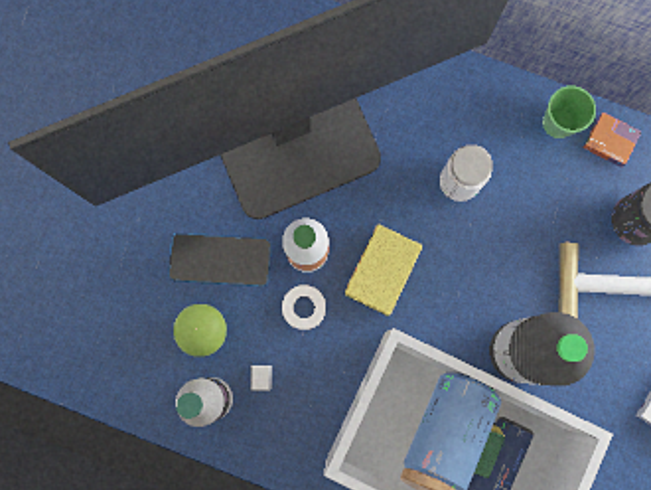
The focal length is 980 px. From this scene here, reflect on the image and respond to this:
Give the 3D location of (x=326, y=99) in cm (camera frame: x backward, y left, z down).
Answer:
(-125.6, -0.1, -18.8)

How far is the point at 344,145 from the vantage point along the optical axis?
1.436 m

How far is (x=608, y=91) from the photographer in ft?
5.687

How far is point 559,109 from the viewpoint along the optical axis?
1448 mm

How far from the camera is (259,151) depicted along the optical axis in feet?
4.710

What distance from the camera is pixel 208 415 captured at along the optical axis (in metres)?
1.241

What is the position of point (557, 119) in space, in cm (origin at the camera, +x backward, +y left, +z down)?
(-144.6, -34.4, -18.6)

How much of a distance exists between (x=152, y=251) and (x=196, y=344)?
0.548ft

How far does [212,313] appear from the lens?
1362 mm

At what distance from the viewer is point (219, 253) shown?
4.657ft

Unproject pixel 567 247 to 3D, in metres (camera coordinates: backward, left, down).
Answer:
(-1.402, -0.345, 0.004)

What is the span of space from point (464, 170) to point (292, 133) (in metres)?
0.257

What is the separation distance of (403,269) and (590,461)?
357mm

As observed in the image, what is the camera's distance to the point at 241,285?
1.418 m

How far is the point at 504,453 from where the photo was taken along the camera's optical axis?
1339 millimetres
